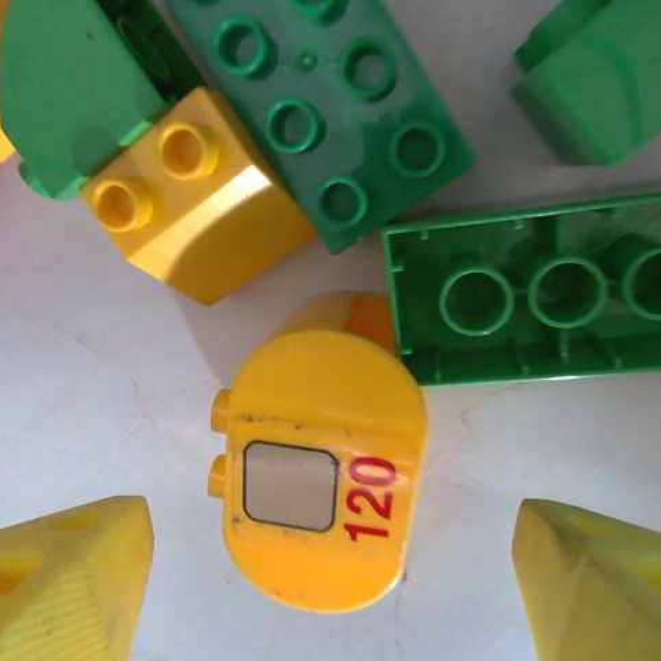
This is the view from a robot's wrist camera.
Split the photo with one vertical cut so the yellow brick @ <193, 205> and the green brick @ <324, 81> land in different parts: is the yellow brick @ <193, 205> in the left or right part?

left

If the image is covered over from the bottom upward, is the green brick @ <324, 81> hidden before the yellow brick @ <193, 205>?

no

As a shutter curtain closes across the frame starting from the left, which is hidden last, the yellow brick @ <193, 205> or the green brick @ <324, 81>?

the green brick

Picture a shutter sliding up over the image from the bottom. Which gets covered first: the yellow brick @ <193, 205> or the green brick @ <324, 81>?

the yellow brick

